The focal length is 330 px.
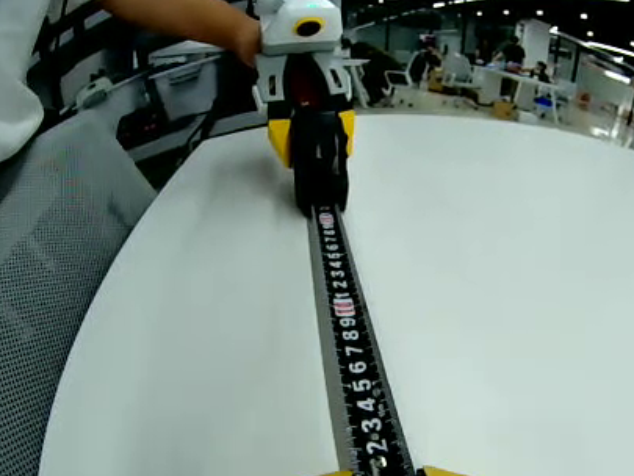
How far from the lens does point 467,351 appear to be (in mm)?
152

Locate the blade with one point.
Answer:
[351, 362]

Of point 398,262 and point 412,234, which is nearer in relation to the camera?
point 398,262

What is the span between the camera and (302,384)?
150 mm

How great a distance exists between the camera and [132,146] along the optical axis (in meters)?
1.14

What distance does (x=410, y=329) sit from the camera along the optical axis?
170 millimetres

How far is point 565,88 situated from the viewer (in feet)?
12.75

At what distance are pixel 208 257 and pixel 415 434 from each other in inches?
7.90

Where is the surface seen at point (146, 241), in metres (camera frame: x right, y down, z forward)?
(-0.172, -0.004, 0.302)

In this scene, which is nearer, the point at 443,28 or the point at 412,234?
the point at 412,234

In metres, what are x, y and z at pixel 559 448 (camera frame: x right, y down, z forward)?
(0.106, 0.092, 0.096)

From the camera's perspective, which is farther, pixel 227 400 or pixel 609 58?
pixel 609 58

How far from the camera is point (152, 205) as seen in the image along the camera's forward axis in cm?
38.0

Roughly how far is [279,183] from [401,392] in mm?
280

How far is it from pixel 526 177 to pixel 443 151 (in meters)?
0.12

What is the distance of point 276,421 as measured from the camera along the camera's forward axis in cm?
13.5

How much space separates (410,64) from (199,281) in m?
5.40

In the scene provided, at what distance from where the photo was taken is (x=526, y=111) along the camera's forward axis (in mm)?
3728
